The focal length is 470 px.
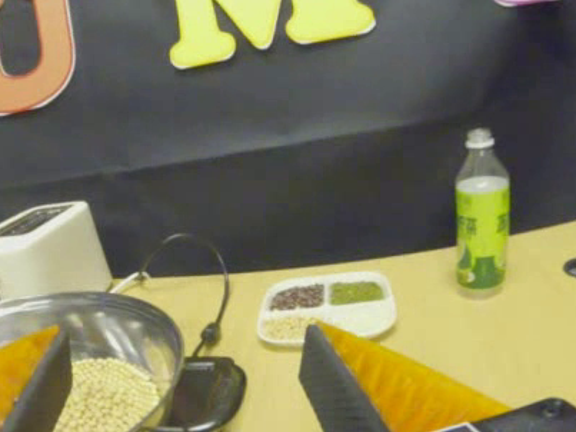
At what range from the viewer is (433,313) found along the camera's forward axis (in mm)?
515

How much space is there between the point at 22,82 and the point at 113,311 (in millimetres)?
582

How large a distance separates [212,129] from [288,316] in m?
0.396

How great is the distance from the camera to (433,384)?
0.116 metres

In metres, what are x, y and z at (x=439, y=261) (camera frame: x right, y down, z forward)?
(0.221, 0.077, 0.638)

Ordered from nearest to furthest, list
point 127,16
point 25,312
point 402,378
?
point 402,378
point 25,312
point 127,16

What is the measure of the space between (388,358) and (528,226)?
76.5 cm

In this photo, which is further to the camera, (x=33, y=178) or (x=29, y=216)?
(x=33, y=178)

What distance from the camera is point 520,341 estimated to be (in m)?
0.423

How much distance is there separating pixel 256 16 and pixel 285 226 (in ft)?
1.351

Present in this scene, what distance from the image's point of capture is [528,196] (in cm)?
75.5

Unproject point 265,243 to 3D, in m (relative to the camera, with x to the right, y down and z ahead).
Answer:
(-0.039, 0.056, 0.808)

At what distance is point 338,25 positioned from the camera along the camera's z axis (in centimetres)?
70.8

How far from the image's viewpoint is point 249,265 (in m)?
0.823

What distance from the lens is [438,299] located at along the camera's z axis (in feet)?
1.785

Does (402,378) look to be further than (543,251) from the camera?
No

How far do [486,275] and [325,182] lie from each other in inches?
13.67

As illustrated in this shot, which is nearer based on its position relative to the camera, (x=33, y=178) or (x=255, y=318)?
(x=255, y=318)

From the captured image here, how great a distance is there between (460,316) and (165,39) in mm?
668

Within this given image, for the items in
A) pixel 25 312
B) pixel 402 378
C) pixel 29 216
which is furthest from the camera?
pixel 29 216

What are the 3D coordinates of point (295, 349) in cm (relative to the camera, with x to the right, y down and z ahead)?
(1.4, 16.7, 49.0)

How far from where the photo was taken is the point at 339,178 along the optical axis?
76.5 cm

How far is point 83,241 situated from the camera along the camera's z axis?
1.849 feet
